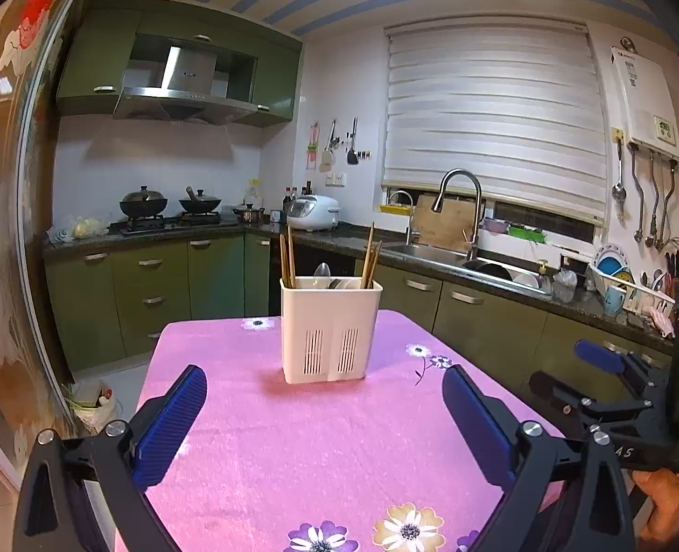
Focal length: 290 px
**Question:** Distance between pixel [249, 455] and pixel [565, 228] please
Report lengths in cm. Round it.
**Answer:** Just about 162 cm.

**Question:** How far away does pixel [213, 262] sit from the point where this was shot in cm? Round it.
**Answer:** Roughly 164 cm from the viewpoint.

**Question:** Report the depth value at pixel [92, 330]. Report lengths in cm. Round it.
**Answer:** Around 110 cm.

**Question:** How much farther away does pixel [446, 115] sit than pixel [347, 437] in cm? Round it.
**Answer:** Close to 111 cm.

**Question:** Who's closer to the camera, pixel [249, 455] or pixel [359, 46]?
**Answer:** Pixel [249, 455] is closer to the camera.

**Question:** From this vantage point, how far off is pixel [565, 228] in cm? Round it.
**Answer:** Depth: 115 cm.

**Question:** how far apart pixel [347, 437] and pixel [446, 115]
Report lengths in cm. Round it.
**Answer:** approx 173 cm

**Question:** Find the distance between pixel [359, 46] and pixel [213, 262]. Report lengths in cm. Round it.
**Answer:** Just about 186 cm.

